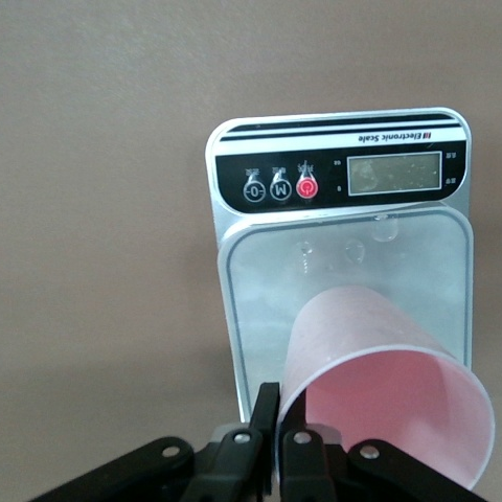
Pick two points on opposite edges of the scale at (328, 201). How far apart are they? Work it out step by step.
Actual span: about 14.2 cm
Opposite edges: (218, 272), (472, 244)
Span in the image = sqrt((472 - 218)^2 + (272 - 244)^2) = 256 px
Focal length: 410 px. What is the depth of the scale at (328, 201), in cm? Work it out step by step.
Distance from the camera = focal length * actual span / span in the image = 410 * 14.2 / 256 = 22.7 cm
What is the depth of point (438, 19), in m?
0.226
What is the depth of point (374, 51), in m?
0.228
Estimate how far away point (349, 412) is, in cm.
19.6
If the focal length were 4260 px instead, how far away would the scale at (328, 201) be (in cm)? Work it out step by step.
Distance from the camera = focal length * actual span / span in the image = 4260 * 14.2 / 256 = 236.3 cm
